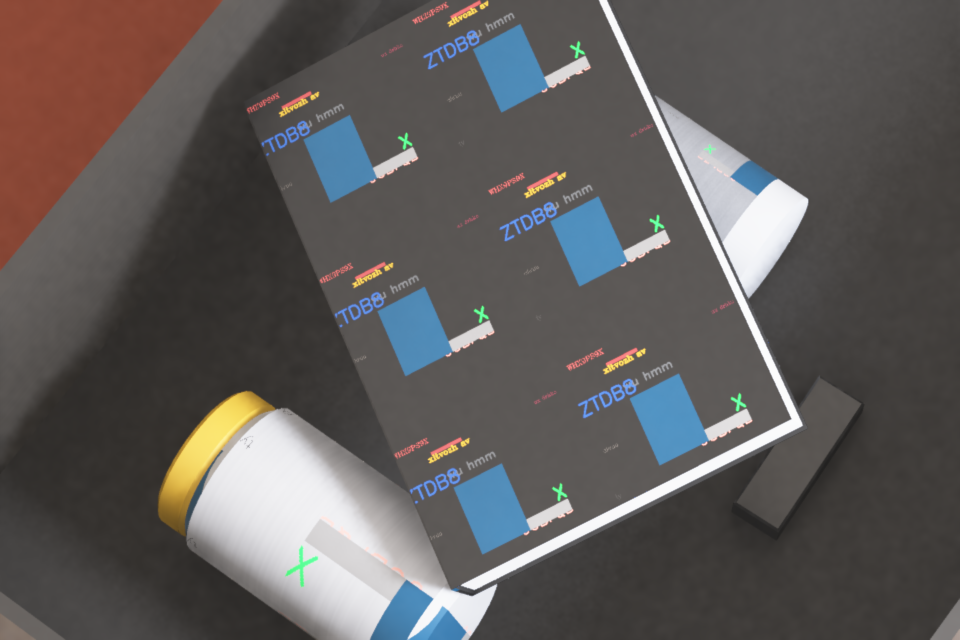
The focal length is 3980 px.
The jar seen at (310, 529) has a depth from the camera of 1.66 metres.
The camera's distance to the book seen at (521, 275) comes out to 1.64 metres.
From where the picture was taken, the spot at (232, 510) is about 1.67 metres away.
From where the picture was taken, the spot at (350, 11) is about 1.81 metres away.
